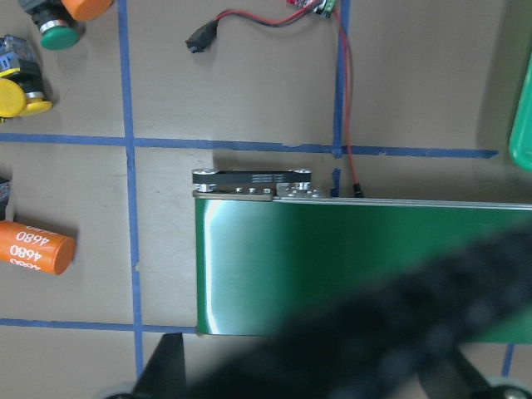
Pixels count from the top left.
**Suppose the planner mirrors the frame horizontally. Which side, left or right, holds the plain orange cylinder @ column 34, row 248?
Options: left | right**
right

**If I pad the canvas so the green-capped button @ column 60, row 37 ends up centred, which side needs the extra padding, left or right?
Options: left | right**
left

